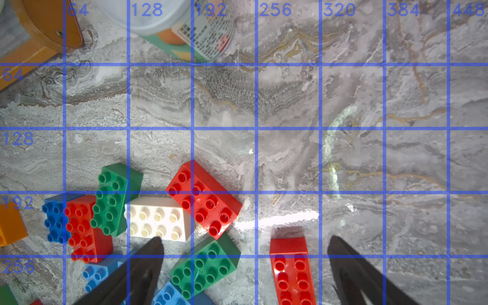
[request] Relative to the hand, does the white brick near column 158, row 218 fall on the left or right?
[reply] left
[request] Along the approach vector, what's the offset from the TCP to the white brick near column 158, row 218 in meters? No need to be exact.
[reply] about 0.05 m
